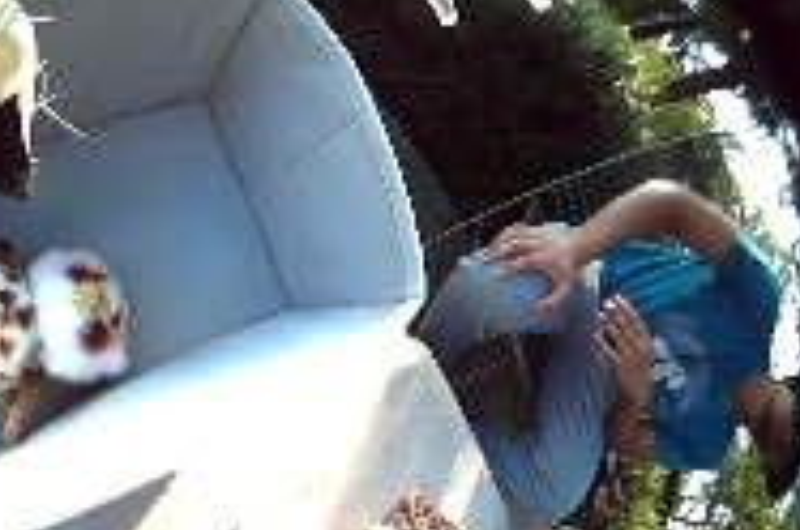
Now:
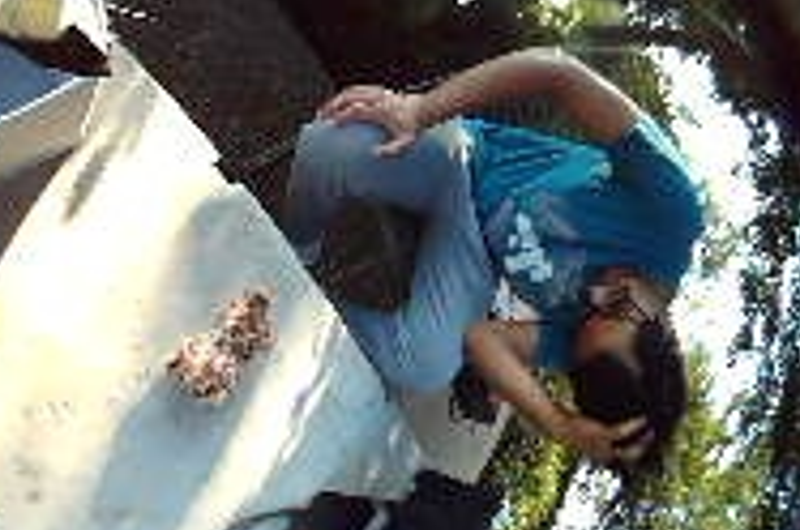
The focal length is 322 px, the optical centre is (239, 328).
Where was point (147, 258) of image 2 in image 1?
[341, 438]
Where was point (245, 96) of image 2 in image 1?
hidden
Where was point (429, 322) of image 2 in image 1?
[567, 454]
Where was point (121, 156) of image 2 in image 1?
hidden
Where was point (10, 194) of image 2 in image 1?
hidden
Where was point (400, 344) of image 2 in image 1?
[536, 475]
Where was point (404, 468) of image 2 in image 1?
out of view
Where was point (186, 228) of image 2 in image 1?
[380, 400]
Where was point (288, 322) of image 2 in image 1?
[447, 480]
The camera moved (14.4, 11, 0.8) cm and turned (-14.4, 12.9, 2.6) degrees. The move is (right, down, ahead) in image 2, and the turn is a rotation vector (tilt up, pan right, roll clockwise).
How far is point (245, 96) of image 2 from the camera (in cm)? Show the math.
Match in image 1: hidden, so can't triangulate
Depth ≈ 87.8 cm
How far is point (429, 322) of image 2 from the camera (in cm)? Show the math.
Match in image 1: (567, 454)
Lens distortion: too large to triangulate
Depth ≈ 62.4 cm
